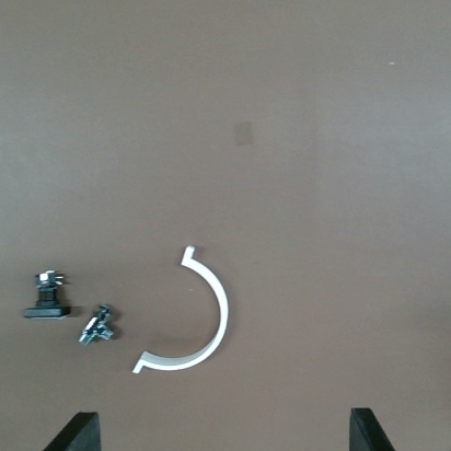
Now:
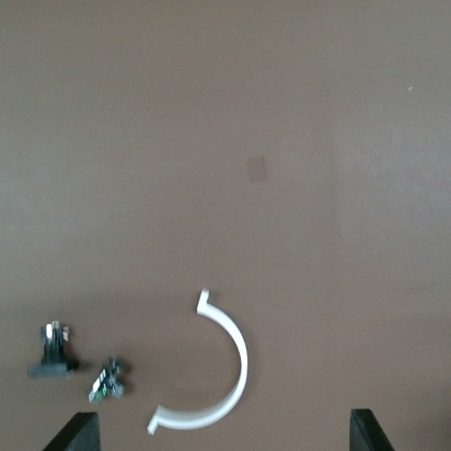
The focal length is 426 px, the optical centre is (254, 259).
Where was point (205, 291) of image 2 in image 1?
[190, 246]
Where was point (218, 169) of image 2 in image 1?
[206, 131]
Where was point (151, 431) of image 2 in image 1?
[137, 372]
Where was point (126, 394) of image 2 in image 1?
[114, 338]
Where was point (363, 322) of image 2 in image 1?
[336, 281]
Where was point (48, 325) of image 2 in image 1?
[43, 274]
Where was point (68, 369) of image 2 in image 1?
[61, 314]
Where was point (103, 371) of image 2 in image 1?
[93, 318]
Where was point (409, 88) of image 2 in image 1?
[391, 62]
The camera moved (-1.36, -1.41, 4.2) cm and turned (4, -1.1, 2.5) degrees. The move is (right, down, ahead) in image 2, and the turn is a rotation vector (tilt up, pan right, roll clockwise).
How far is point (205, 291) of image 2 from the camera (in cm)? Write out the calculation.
Same point in image 1: (190, 246)
Lens distortion: small
Corrected for the turn = (190, 246) rotated by (-4, 1.1, -2.5) degrees = (198, 278)
Shift in y = 278 - 291 = -13 px
Pixels from centre = 278 - 259 = 19 px
Depth = (focal length * move down - pixels from centre * move ahead) / shift = (426 * (-1.41) - 19 * 4.2) / (-13) = (-600.66 - 79.8) / (-13) = -680.46 / (-13) = 52.3 cm
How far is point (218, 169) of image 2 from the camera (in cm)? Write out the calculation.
Same point in image 1: (206, 131)
Lens distortion: small
Corrected for the turn = (206, 131) rotated by (-4, 1.1, -2.5) degrees = (210, 165)
Shift in x = 210 - 218 = -8 px, too small to triangulate
Depth: about 52.6 cm
